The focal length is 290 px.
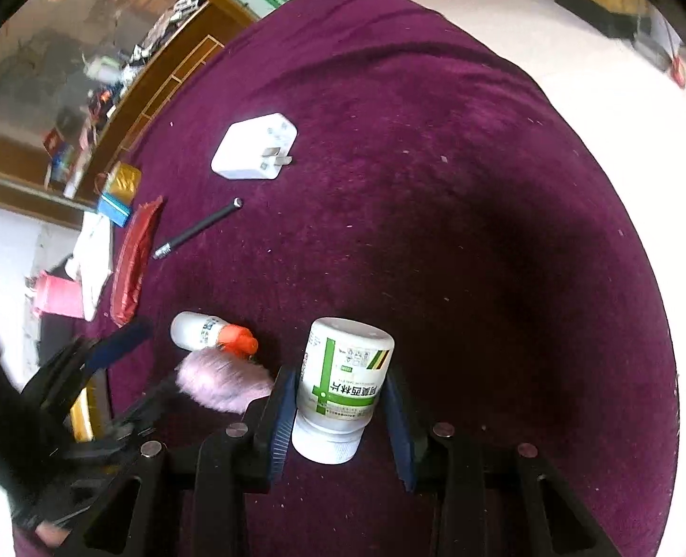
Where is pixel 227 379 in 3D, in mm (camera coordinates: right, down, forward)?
(-58, 50, 133)

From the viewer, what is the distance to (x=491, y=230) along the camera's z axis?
11.4 cm

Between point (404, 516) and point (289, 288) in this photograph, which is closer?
point (404, 516)

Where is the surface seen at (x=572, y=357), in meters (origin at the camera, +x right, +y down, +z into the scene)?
(0.091, 0.029, 0.085)

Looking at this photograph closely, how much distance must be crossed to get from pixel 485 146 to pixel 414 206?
0.05 meters

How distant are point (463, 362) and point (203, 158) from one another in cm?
30.5

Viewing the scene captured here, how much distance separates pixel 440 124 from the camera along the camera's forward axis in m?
0.14

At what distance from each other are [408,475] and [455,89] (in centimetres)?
18.4

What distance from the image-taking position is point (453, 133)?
13.1 centimetres

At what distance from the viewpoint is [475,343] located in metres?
0.11

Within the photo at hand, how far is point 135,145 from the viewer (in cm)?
51.0

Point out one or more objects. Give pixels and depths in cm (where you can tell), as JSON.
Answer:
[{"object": "ball", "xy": [224, 382], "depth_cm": 13.1}, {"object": "white pill bottle", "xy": [342, 389], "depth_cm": 10.0}, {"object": "small bottle", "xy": [212, 334]}]

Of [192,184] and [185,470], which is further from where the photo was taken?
[192,184]

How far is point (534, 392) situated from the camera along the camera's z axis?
3.57 inches

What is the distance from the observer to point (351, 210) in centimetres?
15.4

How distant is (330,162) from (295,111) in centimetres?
7.7

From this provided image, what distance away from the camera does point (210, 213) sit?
0.758 feet

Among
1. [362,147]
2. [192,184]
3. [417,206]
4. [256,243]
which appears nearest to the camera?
[417,206]
